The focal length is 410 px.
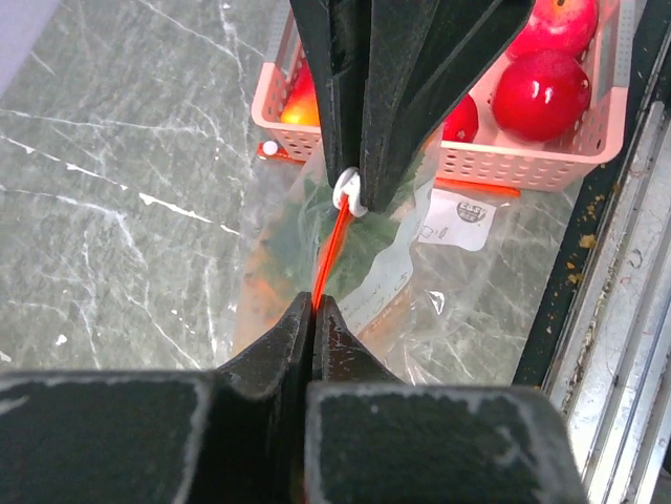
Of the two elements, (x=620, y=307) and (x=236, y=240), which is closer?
(x=620, y=307)

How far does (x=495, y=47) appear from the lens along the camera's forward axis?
126 mm

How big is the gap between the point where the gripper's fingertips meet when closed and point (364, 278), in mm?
24

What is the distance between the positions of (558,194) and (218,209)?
338 millimetres

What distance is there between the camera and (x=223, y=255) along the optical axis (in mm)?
427

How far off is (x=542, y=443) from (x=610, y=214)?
0.42 meters

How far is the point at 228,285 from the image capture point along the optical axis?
0.42m

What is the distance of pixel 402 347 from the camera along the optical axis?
372 mm

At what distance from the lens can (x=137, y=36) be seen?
1.719 ft

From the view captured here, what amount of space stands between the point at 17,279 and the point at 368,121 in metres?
0.52

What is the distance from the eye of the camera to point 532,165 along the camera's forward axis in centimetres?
32.7

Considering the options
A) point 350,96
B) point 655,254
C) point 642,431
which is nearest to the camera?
point 350,96

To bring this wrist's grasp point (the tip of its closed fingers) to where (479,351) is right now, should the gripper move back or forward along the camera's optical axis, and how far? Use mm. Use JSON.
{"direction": "forward", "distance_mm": 210}

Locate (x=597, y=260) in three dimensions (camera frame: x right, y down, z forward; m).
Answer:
(0.233, 0.005, 0.361)

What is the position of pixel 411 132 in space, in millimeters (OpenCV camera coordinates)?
(24, -38, 126)

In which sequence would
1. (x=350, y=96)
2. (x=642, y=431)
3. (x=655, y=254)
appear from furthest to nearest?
(x=655, y=254), (x=642, y=431), (x=350, y=96)

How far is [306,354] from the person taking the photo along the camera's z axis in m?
0.09

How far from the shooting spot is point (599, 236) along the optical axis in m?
0.37

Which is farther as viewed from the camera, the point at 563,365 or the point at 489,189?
the point at 489,189

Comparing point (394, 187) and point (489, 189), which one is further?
point (489, 189)

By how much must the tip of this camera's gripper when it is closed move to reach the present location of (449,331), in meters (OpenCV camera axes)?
(0.102, 0.050, 0.219)

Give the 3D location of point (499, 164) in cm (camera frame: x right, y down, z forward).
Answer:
(13.7, -7.5, 33.9)

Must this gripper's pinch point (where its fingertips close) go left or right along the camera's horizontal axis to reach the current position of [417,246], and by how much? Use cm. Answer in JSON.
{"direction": "right", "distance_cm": 7.8}

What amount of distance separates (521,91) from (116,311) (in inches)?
17.53

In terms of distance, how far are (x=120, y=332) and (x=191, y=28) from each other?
37.6 cm

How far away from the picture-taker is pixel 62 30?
1.810 ft

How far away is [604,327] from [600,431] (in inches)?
3.31
